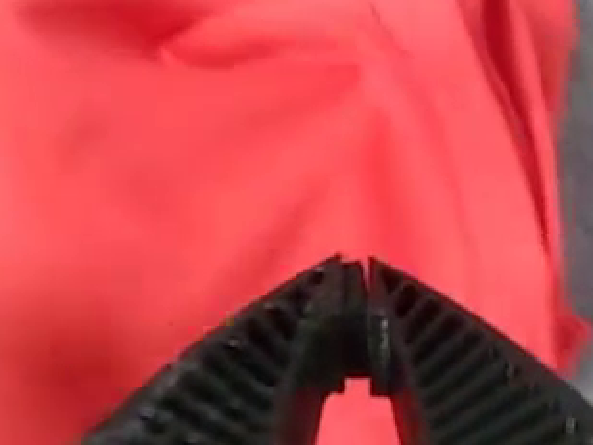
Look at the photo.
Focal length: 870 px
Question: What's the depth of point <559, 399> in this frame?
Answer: About 99 millimeters

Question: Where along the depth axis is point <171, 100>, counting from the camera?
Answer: About 216 millimeters

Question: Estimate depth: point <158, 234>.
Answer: About 219 millimeters

